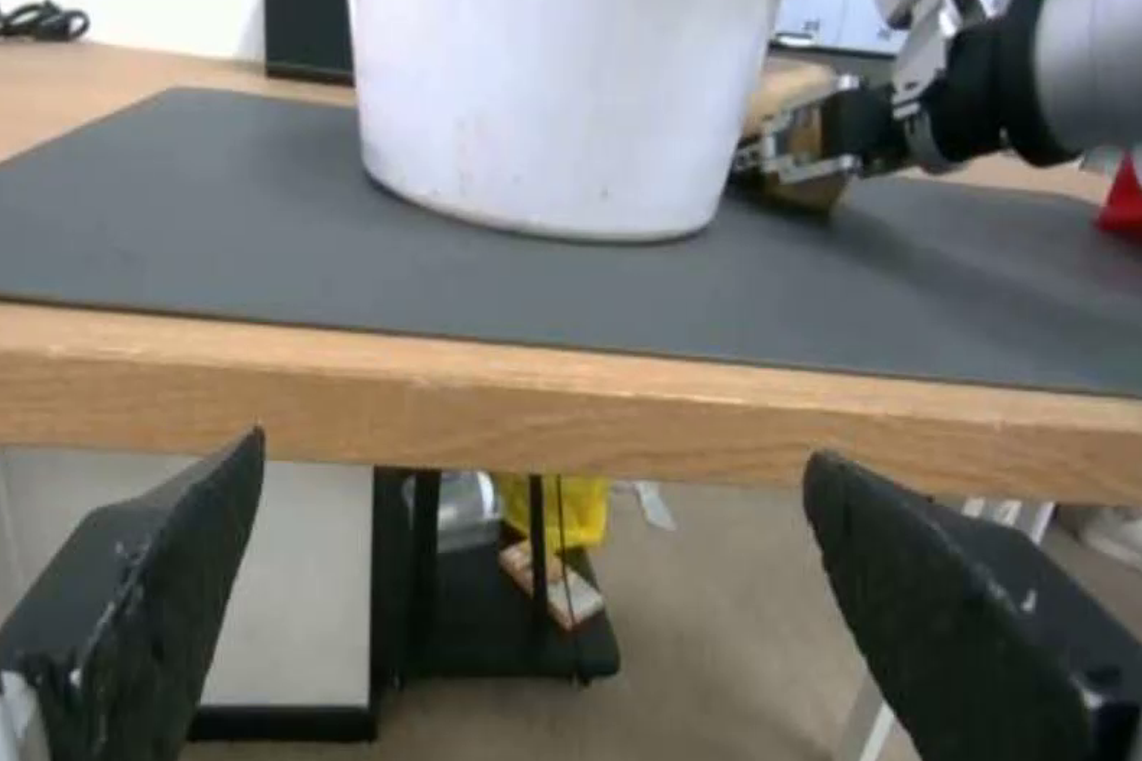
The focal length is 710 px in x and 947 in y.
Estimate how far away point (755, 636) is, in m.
1.437
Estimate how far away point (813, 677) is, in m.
1.366
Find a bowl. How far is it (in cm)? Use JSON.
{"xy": [565, 84], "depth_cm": 28.7}
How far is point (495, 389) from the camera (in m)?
0.222
